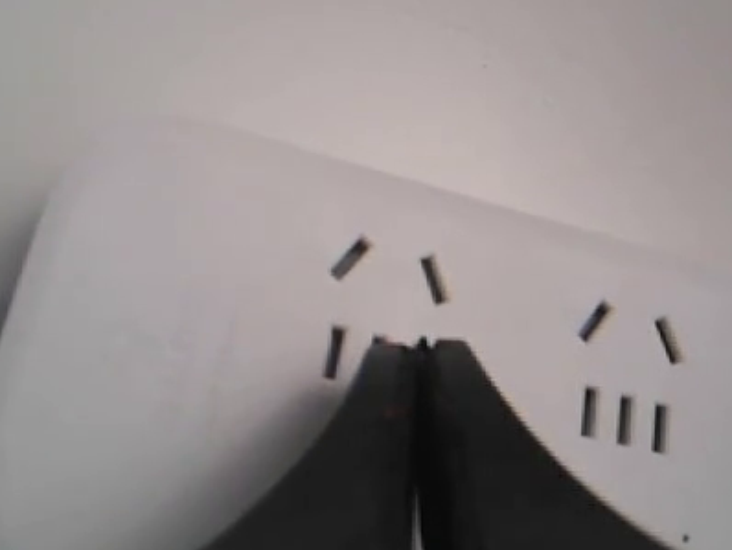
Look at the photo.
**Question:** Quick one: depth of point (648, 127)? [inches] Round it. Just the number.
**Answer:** 8

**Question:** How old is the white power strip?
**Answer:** I can't tell its age from the photo.

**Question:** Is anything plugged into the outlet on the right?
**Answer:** No, the outlet on the right is empty.

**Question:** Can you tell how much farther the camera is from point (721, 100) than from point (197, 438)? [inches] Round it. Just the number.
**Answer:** 4

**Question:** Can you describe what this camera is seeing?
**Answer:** A white power strip with a rounded corner lies on a pale surface, seen from close up. Dark gripper fingers reach in from the bottom and cover part of one group of slots. Another group of slots is visible to the right.

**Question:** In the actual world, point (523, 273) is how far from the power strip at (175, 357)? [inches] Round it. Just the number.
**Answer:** 2

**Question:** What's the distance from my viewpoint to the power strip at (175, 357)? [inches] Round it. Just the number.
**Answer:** 5

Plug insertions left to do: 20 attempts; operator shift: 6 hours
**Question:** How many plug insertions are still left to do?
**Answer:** 20 attempts

